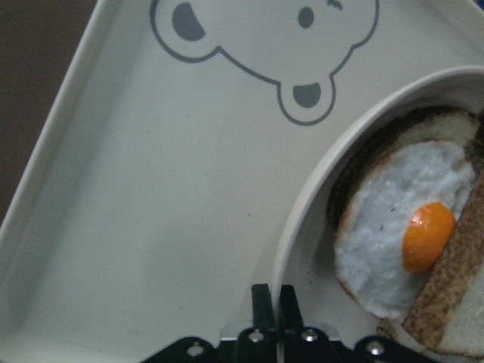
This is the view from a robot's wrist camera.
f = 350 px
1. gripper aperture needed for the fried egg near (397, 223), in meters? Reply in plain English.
From the image, the width of the fried egg near (397, 223) is estimated at 0.04 meters.
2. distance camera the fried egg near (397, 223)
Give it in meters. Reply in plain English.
Seen from the camera, the fried egg near (397, 223) lies at a depth of 0.15 meters.
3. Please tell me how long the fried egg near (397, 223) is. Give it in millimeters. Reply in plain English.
The longest side of the fried egg near (397, 223) is approximately 79 millimeters.
